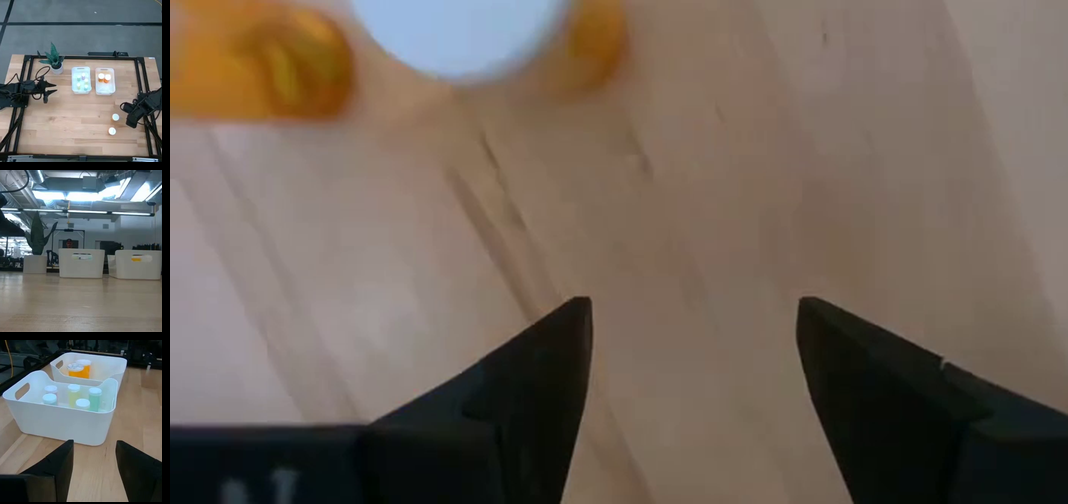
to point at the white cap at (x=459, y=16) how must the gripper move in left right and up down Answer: left: 1.8in, then up: 2.4in
